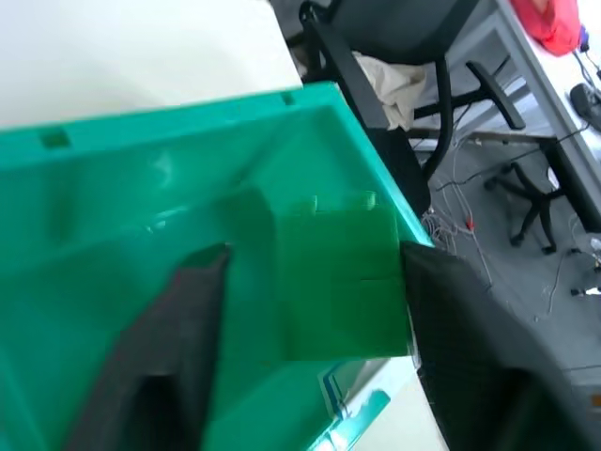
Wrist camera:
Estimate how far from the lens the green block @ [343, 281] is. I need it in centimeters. 9.7 centimeters
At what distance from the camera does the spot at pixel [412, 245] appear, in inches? 3.8 inches
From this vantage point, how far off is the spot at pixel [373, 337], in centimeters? 9.4 centimeters
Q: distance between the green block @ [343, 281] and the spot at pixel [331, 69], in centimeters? 75.0 centimeters
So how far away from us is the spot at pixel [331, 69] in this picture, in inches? 30.1 inches
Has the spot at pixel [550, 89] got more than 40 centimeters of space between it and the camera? Yes
